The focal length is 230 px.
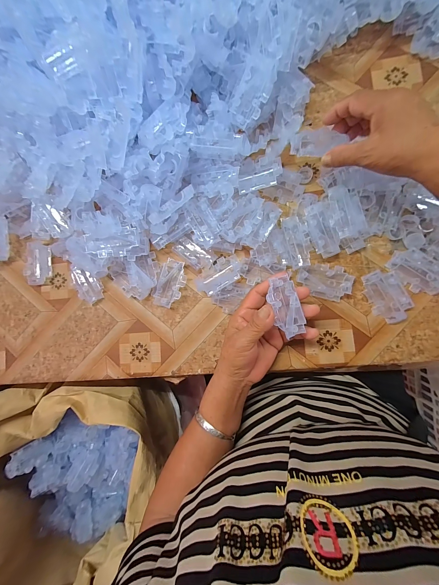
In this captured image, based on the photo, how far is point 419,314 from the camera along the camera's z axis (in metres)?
0.296

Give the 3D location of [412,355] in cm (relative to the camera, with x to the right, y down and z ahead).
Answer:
(24.6, 8.1, 29.4)

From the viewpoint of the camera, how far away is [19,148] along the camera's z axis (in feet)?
1.084

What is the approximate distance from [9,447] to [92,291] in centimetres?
37.4

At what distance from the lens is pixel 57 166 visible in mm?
307

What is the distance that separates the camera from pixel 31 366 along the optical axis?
0.367 m

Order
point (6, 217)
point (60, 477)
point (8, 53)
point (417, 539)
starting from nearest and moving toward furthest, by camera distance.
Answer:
point (417, 539) < point (8, 53) < point (6, 217) < point (60, 477)

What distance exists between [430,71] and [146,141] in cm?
40.1

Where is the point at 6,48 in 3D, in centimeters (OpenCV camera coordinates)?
(-27.8, -31.7, 29.9)

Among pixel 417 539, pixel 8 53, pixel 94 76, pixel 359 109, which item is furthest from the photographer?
pixel 8 53

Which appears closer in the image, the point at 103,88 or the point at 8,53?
the point at 103,88

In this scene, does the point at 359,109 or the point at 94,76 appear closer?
the point at 359,109

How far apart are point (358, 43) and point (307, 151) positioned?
0.220 m

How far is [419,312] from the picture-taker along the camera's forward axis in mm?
296

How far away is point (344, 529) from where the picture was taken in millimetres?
155

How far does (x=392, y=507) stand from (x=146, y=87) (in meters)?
0.461

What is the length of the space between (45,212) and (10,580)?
748mm

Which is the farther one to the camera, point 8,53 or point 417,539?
point 8,53

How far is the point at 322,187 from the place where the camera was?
1.048 feet

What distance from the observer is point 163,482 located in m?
0.286

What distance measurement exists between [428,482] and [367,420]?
4.65 inches

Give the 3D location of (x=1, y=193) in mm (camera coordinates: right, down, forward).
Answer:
(-334, -152, 351)

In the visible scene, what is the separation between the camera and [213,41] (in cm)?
25.9
